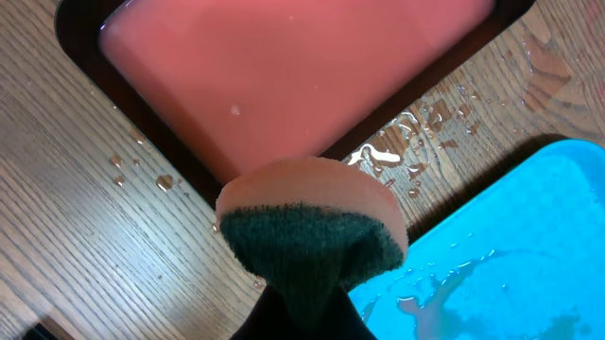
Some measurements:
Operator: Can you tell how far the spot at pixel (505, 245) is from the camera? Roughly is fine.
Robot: The spot at pixel (505, 245) sits about 28cm away.
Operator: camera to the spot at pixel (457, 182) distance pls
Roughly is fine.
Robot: Maybe 26cm.
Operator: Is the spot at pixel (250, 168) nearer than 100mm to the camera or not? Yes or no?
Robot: No
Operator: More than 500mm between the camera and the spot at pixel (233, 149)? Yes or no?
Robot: No
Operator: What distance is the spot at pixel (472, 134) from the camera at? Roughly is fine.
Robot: 26cm or so.
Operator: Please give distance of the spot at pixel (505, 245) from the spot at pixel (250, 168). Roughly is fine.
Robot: 24cm or so.
